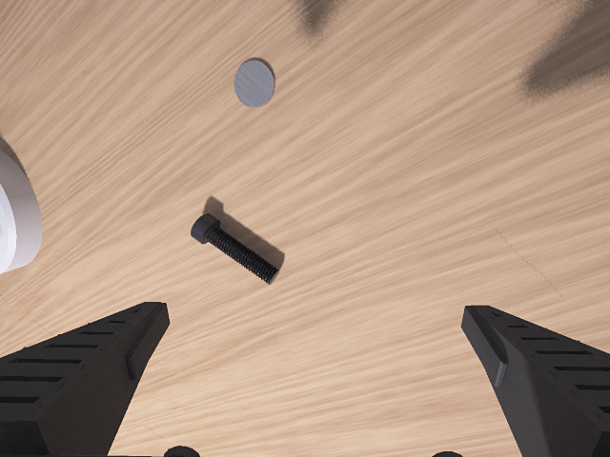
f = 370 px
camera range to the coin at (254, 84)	17.2 centimeters
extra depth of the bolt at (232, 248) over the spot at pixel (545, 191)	4.3 centimeters
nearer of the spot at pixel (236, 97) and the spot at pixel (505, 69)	the spot at pixel (505, 69)
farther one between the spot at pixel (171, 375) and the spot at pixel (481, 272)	the spot at pixel (171, 375)
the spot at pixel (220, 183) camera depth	19.4 centimeters
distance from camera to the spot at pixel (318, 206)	17.9 centimeters
